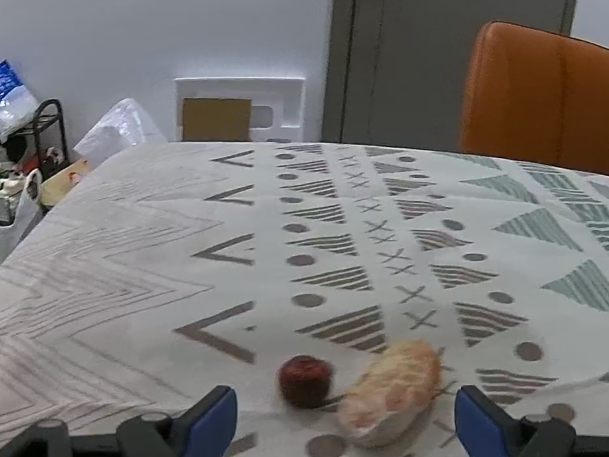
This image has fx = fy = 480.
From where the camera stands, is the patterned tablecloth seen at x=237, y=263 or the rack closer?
The patterned tablecloth.
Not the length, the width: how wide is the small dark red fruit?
Approximately 25 mm.
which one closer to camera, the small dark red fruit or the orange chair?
The small dark red fruit.
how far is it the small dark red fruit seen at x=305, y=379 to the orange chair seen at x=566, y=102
Approximately 777 mm.
